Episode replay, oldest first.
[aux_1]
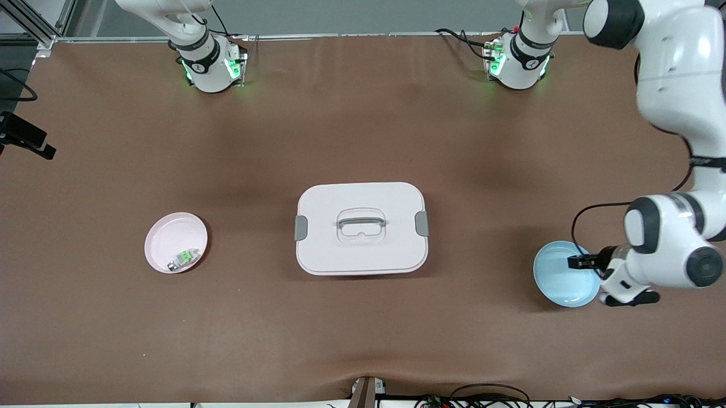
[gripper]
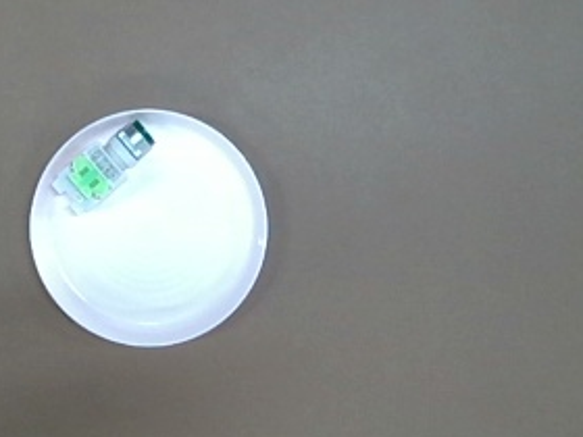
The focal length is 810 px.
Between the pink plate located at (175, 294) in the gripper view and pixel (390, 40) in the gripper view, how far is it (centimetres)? 25.9cm.
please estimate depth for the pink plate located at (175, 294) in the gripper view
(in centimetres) 63.7cm.
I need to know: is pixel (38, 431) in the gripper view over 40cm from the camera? Yep.
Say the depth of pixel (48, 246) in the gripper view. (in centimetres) 61.5cm.
